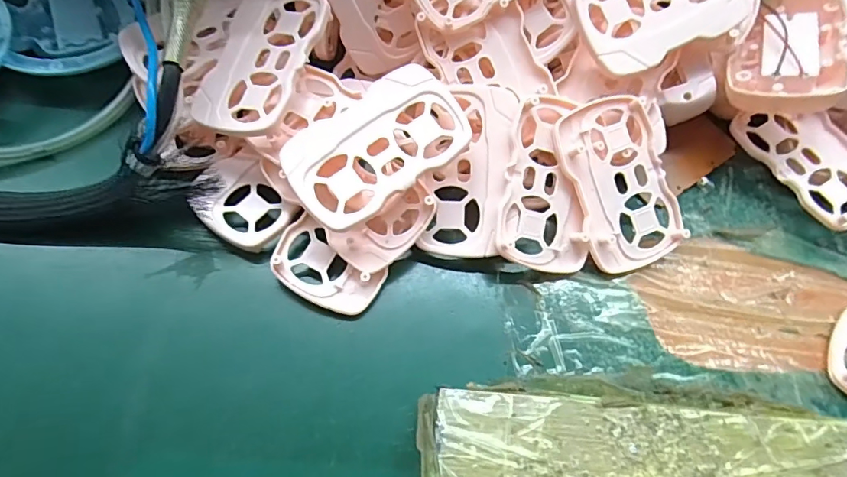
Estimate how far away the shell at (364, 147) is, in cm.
23.8
